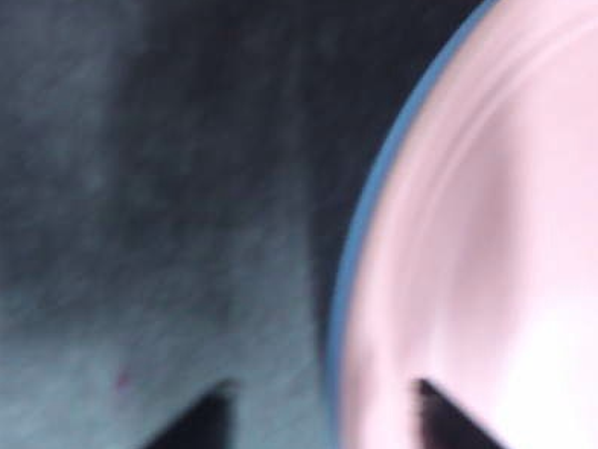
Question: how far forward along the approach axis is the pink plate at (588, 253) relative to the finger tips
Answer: Something like 4.8 centimeters.

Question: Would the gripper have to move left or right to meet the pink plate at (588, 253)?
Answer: Right, that's it.

